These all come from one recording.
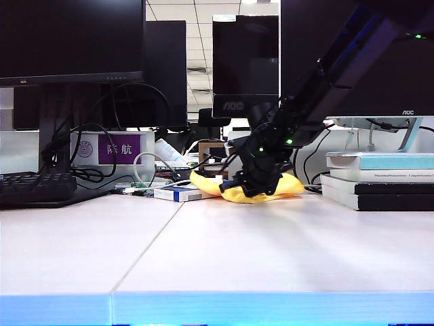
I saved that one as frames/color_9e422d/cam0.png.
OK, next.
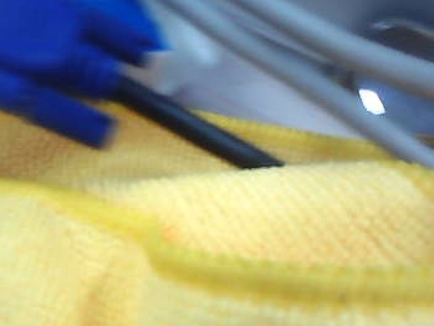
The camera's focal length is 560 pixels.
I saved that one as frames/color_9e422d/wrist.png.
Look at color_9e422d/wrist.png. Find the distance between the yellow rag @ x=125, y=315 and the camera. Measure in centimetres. 9.7 centimeters
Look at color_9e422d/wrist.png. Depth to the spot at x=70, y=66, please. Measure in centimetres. 10.8 centimeters
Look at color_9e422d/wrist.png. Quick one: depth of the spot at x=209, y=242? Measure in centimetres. 10.0 centimeters
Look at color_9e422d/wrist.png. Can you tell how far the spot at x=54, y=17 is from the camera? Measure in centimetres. 11.1 centimeters
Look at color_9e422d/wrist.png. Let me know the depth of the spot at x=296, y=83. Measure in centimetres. 14.5 centimeters
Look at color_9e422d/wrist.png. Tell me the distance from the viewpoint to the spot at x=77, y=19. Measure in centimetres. 11.3 centimeters
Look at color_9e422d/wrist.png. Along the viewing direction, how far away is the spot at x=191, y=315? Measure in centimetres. 9.1 centimeters
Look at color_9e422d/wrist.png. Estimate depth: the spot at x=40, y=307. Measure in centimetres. 9.6 centimeters
